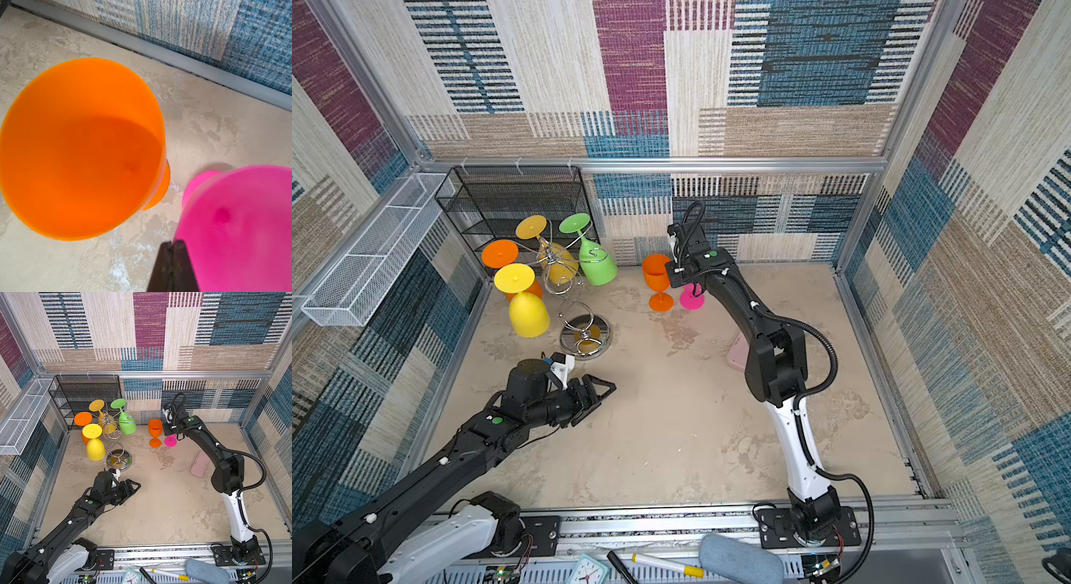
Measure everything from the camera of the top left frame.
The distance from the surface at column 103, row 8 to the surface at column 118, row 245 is 301mm.
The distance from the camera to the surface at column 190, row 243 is 133mm.
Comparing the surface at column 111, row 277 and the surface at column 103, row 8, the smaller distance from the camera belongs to the surface at column 111, row 277.
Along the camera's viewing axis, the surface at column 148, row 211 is 263mm out.
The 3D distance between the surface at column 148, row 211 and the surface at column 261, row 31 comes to 235mm.
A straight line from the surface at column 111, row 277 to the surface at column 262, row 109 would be 261mm long.
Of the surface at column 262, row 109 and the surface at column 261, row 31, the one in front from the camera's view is the surface at column 261, row 31.
